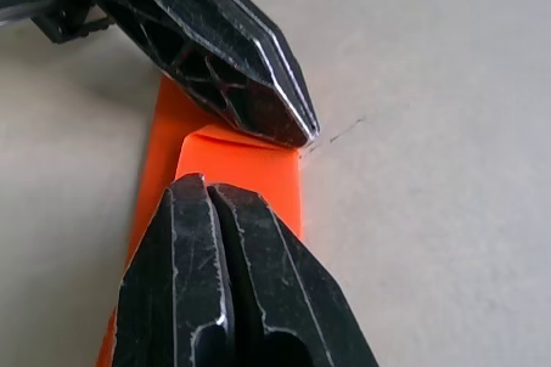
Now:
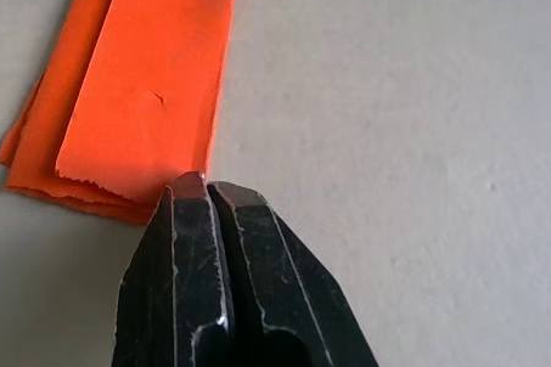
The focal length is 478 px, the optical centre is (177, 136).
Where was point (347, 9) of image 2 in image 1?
[437, 182]
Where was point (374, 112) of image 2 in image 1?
[498, 305]
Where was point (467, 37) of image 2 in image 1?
out of view
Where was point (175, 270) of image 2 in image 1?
on the gripper
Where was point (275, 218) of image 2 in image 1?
on the gripper
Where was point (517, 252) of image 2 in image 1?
out of view
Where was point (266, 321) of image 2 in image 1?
on the gripper
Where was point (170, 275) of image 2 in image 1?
on the gripper
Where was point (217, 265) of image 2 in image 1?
on the gripper
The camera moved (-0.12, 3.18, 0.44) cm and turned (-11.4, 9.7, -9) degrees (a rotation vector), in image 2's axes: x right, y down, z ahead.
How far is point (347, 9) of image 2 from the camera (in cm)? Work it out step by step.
Same point in image 1: (437, 182)
Lens distortion: small
With the camera's turn undone = (437, 182) rotated by (11.4, -9.7, 9) degrees = (337, 118)
Parallax in y = 118 − 9 = 109 px
Pixels from centre = 118 − 136 = -18 px
Depth = (focal length × move down − pixels from centre × move ahead) / parallax = (478 × 3.18 − (-18) × 0.44) / 109 = (1520.04 − (-7.92)) / 109 = 1527.96 / 109 = 14.0 cm
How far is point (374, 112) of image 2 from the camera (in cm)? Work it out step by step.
Same point in image 1: (498, 305)
Lens distortion: small
With the camera's turn undone = (498, 305) rotated by (11.4, -9.7, 9) degrees = (360, 230)
Parallax in y = 230 − 112 = 118 px
Pixels from centre = 230 − 136 = 94 px
Depth = (focal length × move down − pixels from centre × move ahead) / parallax = (478 × 3.18 − 94 × 0.44) / 118 = (1520.04 − 41.36) / 118 = 1478.68 / 118 = 12.5 cm
